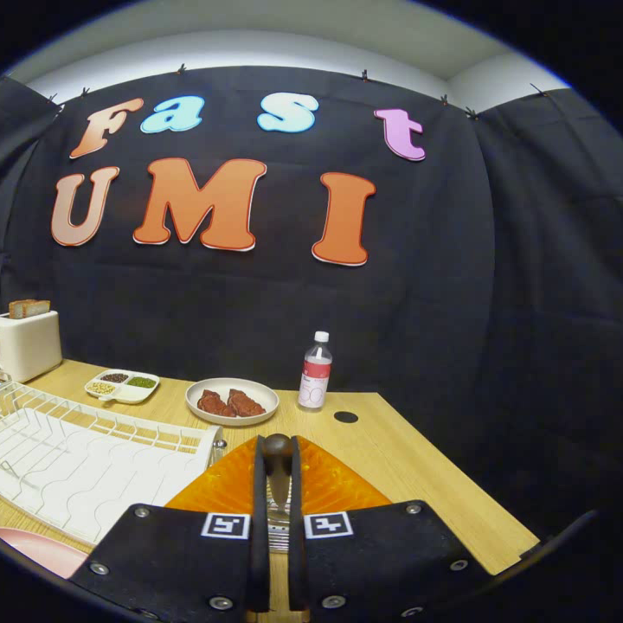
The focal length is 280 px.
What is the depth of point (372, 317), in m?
0.72
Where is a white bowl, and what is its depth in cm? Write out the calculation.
Position in the image: (261, 394)
Endpoints: (186, 398), (277, 405)
Span in the image = sqrt((277 - 186)^2 + (405 - 398)^2) = 91 px
Physical span: about 18.3 cm
Depth = focal length * physical span / span in the image = 280 * 18.3 / 91 = 56.3 cm
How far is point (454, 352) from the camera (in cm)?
74.1
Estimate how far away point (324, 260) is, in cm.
69.4
